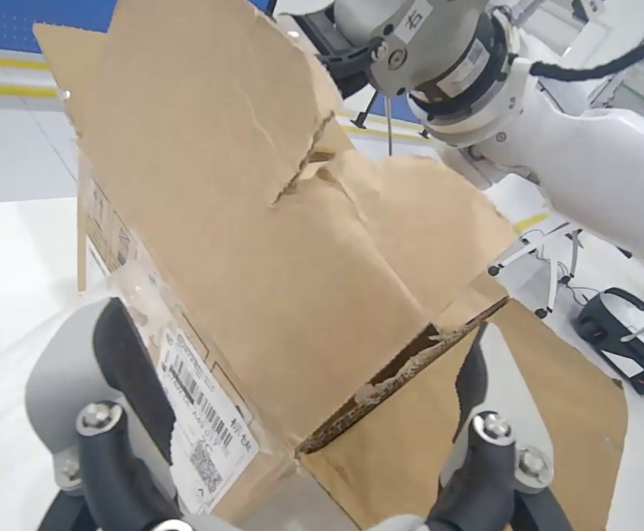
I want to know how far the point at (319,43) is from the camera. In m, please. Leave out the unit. 0.19
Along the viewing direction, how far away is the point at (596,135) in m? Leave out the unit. 0.25
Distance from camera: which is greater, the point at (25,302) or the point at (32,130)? point at (32,130)
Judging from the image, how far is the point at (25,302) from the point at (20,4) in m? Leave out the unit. 1.92
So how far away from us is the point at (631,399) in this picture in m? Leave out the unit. 2.07
